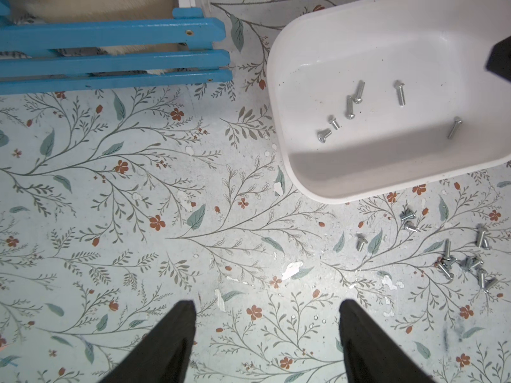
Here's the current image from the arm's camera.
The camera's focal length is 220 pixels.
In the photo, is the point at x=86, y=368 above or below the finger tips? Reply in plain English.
In the photo, the point at x=86, y=368 is below the finger tips.
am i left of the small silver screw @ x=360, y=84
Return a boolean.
true
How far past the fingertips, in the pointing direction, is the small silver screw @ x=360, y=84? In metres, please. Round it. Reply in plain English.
Projected onto the approach axis, the distance from the fingertips to the small silver screw @ x=360, y=84 comes to 0.21 m.
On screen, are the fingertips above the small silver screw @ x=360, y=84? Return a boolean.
False.
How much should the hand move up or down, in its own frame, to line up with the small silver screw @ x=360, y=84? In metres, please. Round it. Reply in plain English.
The up/down move of the end effector in its own frame that lines it up with the small silver screw @ x=360, y=84 is 0.08 m up.
